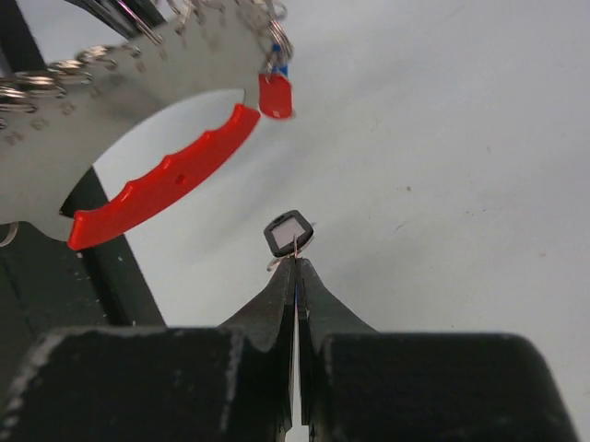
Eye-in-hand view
> If I'm looking through this camera, how far away is point column 414, row 283 (mm)? Answer in JSON.
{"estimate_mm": 322}
> If I'm looking through this camera, how far away is the red-headed key @ column 274, row 95 (mm)? Answer in JSON.
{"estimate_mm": 216}
> If I'm looking through this camera, how far away is point column 302, row 298 (mm)? Answer in JSON.
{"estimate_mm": 98}
